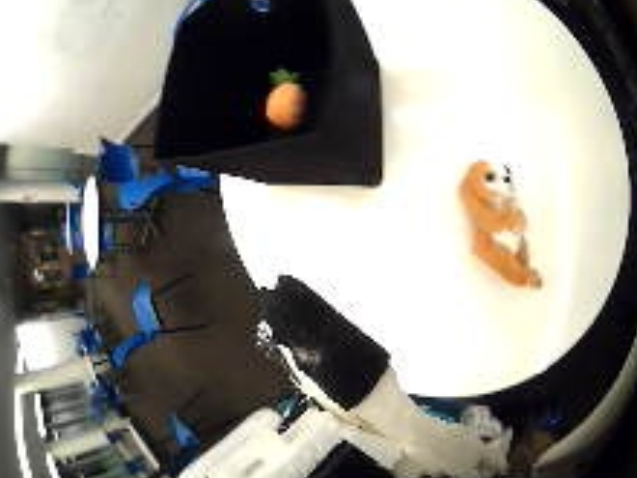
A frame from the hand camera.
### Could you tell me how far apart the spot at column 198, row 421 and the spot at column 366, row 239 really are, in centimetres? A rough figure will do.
320 cm

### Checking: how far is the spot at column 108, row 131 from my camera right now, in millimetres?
2109 mm

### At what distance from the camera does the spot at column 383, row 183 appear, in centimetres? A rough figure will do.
41 cm

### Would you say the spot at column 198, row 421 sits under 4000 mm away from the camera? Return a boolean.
true

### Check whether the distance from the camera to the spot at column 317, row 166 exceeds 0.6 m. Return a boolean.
false

